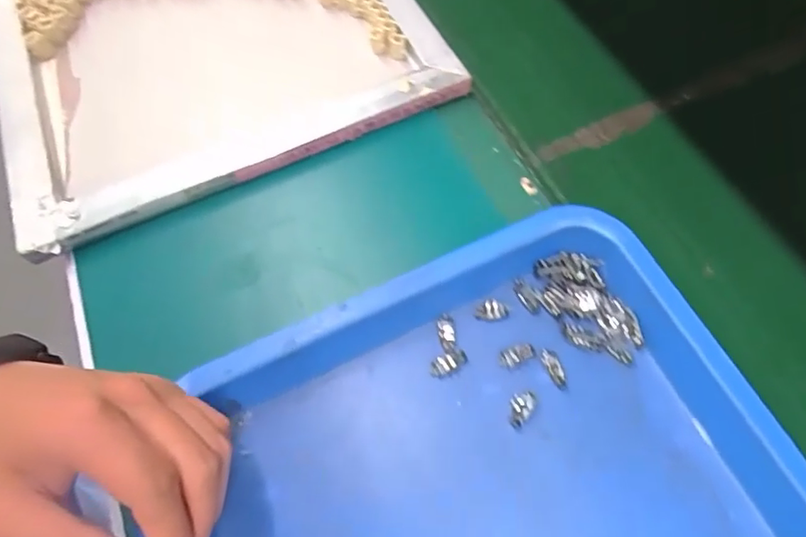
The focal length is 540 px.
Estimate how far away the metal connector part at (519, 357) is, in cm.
36.4
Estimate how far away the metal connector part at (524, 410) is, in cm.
34.6
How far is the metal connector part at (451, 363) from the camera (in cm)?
36.0
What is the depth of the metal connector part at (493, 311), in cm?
38.1
